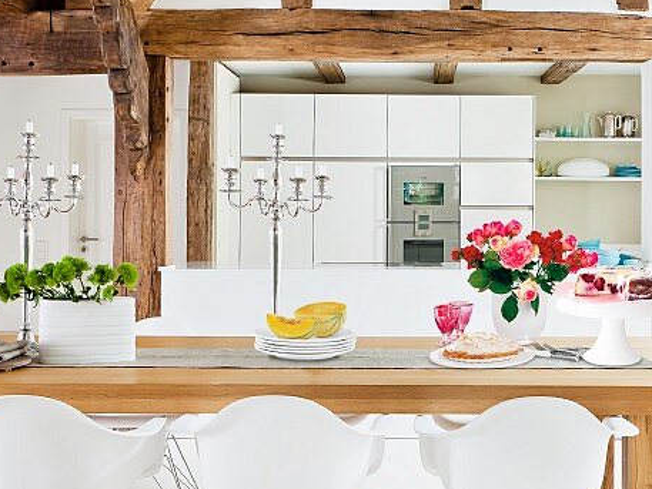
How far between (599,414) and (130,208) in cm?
351

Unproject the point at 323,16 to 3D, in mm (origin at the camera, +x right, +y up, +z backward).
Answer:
(-11, 1286, -5444)

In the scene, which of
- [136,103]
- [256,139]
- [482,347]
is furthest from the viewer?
[256,139]

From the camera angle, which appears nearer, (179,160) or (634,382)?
(634,382)

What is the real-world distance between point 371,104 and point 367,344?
14.3 ft

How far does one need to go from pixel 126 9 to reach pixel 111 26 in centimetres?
15

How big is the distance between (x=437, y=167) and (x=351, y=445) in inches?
206

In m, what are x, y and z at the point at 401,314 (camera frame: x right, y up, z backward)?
(0.42, -0.38, -5.30)

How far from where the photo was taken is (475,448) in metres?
2.47

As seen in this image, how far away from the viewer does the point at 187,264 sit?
596 cm

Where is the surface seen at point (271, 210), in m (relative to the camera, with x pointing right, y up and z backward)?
(-0.19, 0.12, -3.44)

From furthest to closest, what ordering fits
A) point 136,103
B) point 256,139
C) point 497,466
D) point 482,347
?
1. point 256,139
2. point 136,103
3. point 482,347
4. point 497,466

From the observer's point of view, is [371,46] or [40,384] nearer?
[40,384]

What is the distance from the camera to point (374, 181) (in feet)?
24.8

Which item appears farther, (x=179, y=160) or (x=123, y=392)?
(x=179, y=160)

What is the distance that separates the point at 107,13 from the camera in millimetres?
4836

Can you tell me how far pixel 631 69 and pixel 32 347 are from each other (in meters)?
5.72

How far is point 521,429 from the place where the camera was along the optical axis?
7.93ft

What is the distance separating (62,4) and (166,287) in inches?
67.1

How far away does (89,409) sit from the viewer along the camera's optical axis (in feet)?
8.91

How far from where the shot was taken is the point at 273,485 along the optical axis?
249 cm

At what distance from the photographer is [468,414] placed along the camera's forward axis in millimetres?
2577

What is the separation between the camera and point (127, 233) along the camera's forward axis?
553 cm
